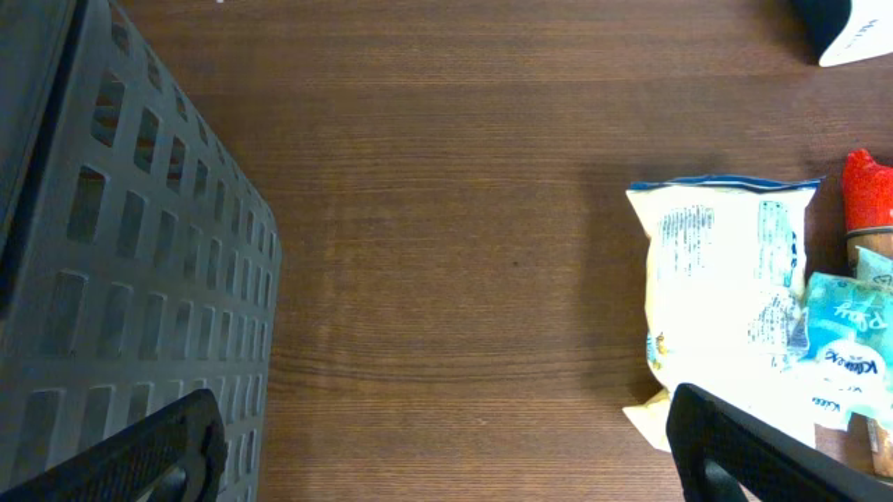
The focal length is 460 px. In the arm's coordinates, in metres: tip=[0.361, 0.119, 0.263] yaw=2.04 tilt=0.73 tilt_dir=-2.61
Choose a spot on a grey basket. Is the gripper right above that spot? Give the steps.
Grey basket: at (137, 315)
Spot straight below the gripper: (465, 386)
Offset right in the picture ≈ -0.122 m
Offset up in the picture ≈ 0.029 m
Picture right, in the arm's axes = (cos(yaw), sin(yaw)) = (cos(2.04), sin(2.04)) = (-0.452, 0.892)
Picture up, in the arm's axes = (-sin(yaw), cos(yaw)) = (-0.892, -0.452)
Move = offset right × picture right + offset up × picture up = -0.122 × (-0.452, 0.892) + 0.029 × (-0.892, -0.452) = (0.029, -0.122) m
Target = tip + move = (0.361, 0.119) + (0.029, -0.122) = (0.390, -0.003) m
Length of the move = √(0.029² + (-0.122)²) = 0.125 m
Lined up (within 0.02 m)? 0.125 ≥ 0.02, so no
